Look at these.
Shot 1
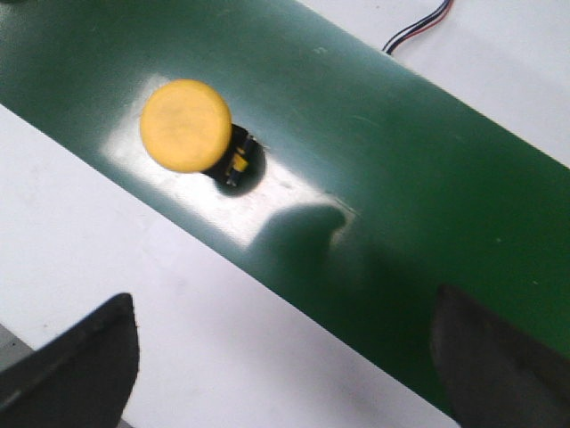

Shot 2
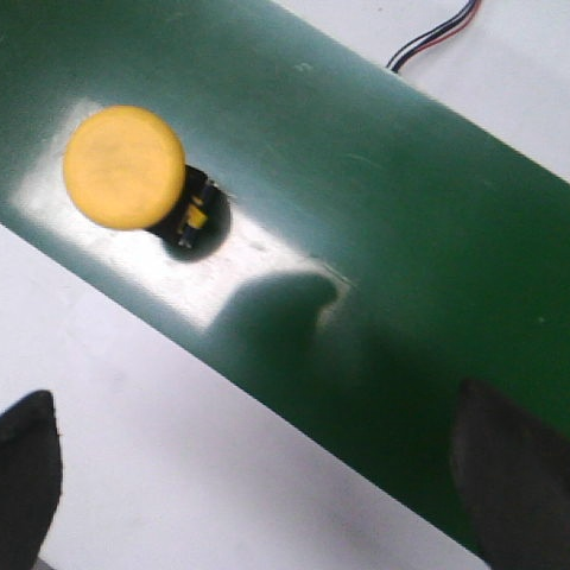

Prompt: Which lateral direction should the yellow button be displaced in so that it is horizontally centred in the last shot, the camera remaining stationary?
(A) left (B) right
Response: (B)

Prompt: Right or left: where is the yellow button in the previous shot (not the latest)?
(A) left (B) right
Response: (A)

